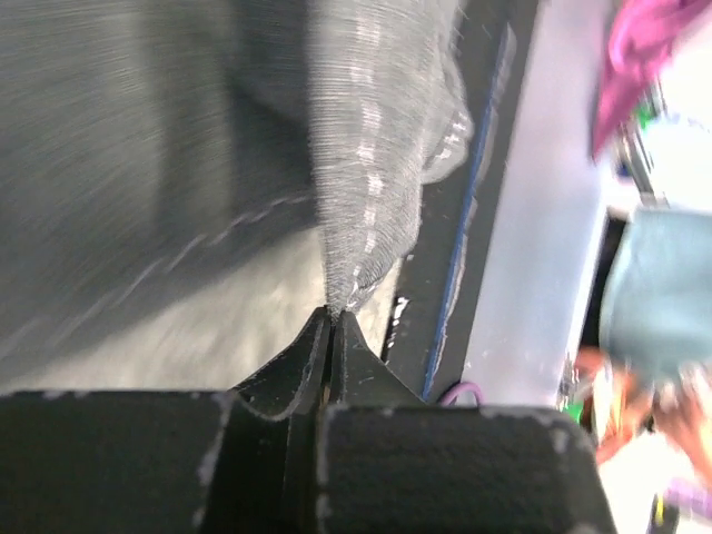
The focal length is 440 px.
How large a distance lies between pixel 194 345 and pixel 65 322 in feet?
0.169

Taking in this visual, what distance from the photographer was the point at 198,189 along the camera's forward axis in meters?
0.173

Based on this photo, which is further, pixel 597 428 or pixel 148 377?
pixel 597 428

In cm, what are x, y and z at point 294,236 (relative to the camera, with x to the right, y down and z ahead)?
(-3.0, -1.7, 21.6)

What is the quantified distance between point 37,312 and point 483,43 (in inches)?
12.51

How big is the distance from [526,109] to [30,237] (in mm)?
385

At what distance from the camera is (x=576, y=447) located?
3.2 cm

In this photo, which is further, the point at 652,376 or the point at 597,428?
the point at 652,376

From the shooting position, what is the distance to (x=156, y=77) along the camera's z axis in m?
0.153

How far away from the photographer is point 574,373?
0.735m

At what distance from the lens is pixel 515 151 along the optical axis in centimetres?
38.8

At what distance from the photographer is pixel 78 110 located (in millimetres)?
138

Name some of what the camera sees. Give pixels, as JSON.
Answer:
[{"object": "napkin", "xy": [367, 167]}]

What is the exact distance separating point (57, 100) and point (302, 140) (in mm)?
101

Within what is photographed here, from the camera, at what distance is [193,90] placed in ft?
0.537

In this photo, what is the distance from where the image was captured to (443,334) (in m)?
0.346

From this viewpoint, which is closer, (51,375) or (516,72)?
(51,375)

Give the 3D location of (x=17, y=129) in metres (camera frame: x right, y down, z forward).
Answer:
(-0.100, -0.041, 0.127)
